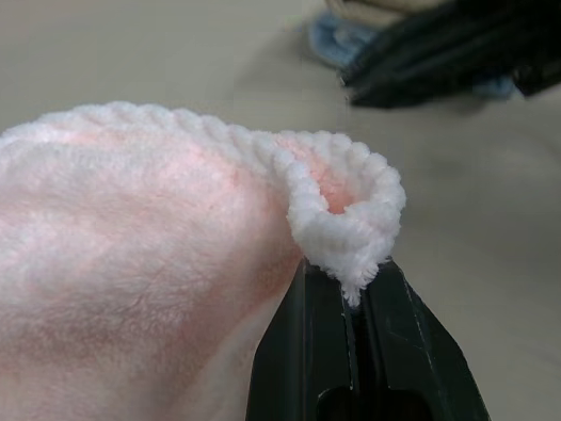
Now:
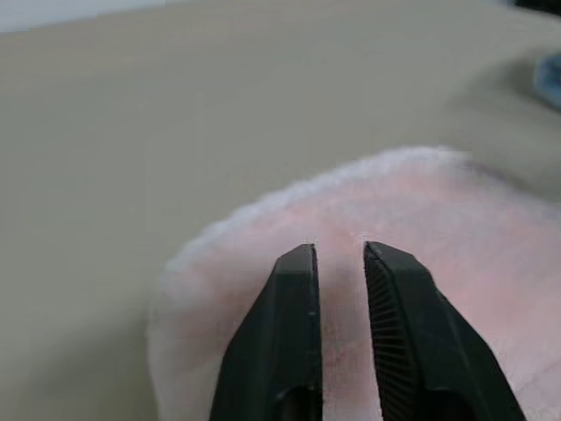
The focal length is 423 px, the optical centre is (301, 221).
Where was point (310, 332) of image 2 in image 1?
on the gripper
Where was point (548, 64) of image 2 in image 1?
[318, 25]
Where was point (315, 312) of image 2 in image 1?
on the gripper
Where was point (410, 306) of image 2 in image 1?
on the gripper
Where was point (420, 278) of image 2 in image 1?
on the gripper
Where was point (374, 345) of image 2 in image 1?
on the gripper
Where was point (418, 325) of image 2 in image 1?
on the gripper
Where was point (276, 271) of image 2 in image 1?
on the gripper
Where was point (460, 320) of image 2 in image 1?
on the gripper
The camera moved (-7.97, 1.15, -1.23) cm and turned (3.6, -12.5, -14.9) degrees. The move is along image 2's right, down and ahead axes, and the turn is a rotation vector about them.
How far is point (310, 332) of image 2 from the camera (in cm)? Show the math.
In image 1: it moves with the camera, so can't triangulate
Depth by eye ≈ 6.5 cm
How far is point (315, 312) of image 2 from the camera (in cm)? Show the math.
In image 1: it moves with the camera, so can't triangulate
Depth by eye ≈ 6.8 cm
